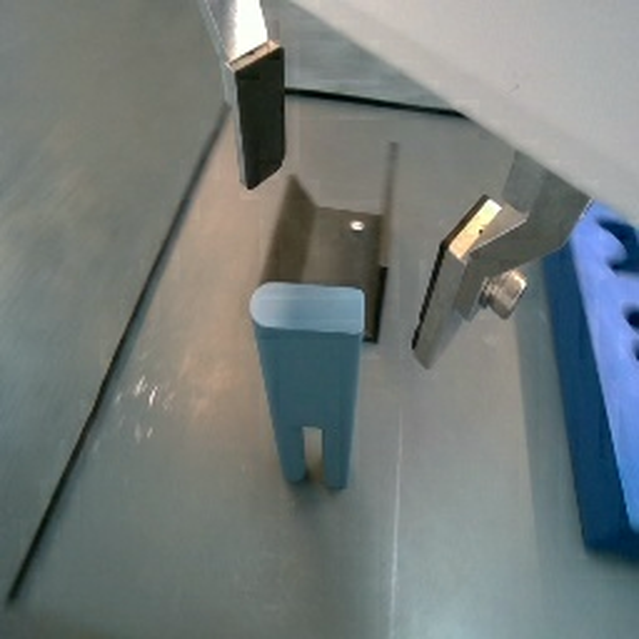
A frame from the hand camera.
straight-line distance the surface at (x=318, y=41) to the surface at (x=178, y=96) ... 19.3 cm
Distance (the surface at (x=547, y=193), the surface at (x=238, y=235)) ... 35.9 cm
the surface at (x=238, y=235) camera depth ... 41.5 cm
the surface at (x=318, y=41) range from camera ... 51.7 cm
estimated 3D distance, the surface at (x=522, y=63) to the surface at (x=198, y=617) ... 28.3 cm
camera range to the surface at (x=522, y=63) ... 6.3 cm
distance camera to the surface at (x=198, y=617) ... 25.5 cm
